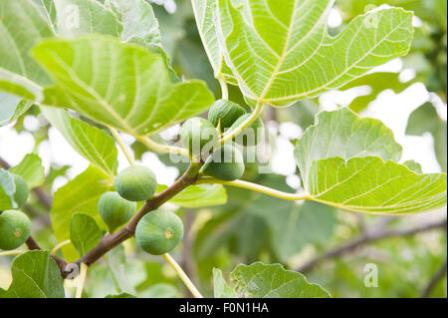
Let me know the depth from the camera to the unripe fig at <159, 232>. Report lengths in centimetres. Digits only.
48.9
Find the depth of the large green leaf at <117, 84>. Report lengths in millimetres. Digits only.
403
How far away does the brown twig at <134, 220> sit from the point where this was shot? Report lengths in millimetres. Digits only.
510
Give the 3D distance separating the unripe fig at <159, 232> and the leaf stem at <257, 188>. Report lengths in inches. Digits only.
2.9
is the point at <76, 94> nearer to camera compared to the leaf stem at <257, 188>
Yes
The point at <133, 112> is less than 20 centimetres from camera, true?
No
